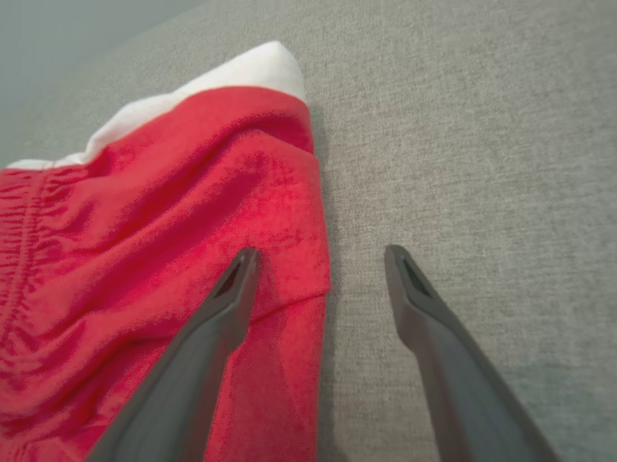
- camera-to-pixel [520, 148] distance: 10.6 cm
- pixel [36, 260] camera range: 12.8 cm
- pixel [544, 334] camera distance: 8.7 cm
- pixel [36, 260] / pixel [520, 148] distance: 19.1 cm
- nearer item, pixel [367, 89] vs pixel [407, 294]: pixel [407, 294]
- viewer distance to pixel [439, 58]: 13.2 cm
